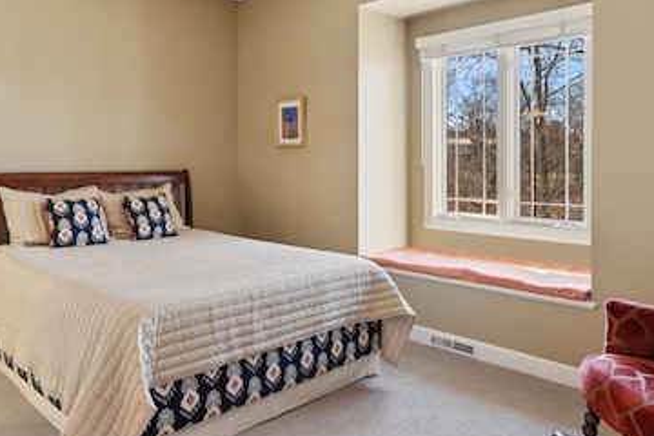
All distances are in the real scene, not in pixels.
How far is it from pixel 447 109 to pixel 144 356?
9.83 feet

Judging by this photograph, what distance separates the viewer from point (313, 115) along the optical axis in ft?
14.0

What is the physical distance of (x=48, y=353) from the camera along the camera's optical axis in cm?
243

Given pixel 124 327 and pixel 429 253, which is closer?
pixel 124 327

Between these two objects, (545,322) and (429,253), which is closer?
(545,322)

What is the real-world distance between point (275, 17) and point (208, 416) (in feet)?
10.9

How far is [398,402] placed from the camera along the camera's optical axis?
111 inches

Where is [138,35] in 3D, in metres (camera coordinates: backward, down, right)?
(-4.23, -1.46, -1.50)

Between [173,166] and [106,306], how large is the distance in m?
2.52

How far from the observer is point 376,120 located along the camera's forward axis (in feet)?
13.4

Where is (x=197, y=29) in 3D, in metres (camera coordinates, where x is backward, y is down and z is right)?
(-4.60, -1.62, -1.12)

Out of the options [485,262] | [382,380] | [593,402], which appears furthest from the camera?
[485,262]

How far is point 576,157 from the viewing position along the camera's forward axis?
3548 mm

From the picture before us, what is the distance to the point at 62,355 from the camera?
2.34 meters

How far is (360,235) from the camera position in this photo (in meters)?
4.03

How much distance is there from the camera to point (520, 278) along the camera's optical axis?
10.6ft

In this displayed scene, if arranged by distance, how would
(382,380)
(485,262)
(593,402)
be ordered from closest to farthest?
(593,402) → (382,380) → (485,262)

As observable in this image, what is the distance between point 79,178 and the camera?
12.8 feet

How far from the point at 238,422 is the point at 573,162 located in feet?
8.48

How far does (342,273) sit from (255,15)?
287 centimetres

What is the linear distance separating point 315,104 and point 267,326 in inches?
87.7

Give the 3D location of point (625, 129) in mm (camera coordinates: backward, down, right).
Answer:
(-2735, -441, 1474)

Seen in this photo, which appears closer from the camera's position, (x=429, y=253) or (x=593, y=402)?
(x=593, y=402)
